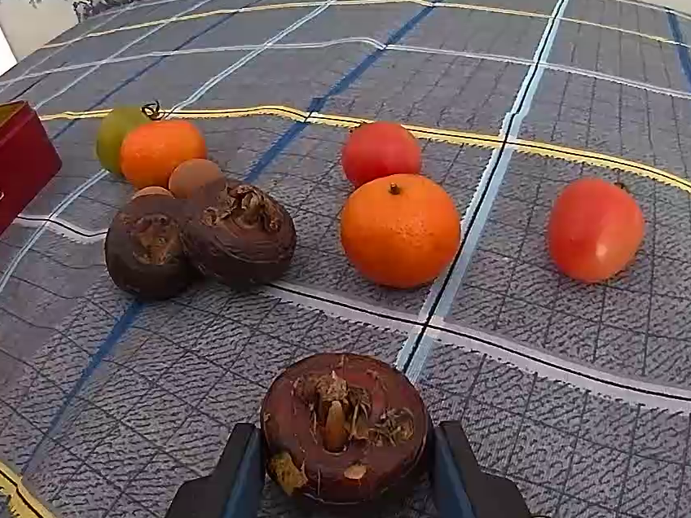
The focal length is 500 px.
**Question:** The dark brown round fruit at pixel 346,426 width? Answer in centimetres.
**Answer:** About 3.7 cm

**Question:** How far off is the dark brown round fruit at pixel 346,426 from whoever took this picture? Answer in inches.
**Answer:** About 4.3 in

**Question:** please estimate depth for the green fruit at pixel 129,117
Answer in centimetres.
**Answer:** About 23.1 cm

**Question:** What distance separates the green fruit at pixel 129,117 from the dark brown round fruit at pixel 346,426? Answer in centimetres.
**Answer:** About 20.8 cm

